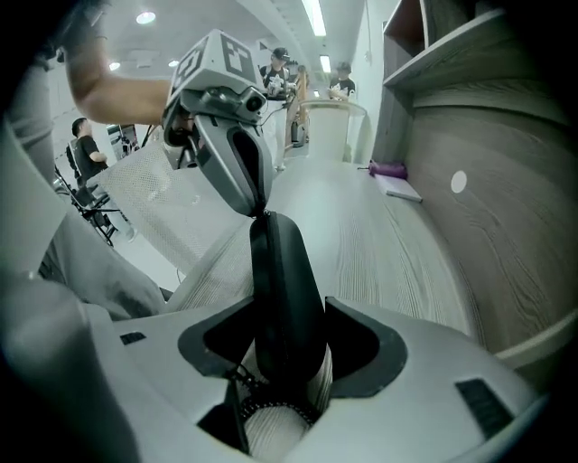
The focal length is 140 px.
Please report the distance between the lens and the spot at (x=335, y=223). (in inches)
Around 10 inches.
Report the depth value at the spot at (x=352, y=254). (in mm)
Around 192 millimeters.
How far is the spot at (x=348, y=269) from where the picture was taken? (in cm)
Around 17 centimeters.
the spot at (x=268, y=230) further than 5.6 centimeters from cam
Yes.
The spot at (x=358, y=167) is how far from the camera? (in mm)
Around 493 millimeters.
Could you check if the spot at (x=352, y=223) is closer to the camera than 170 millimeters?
No.
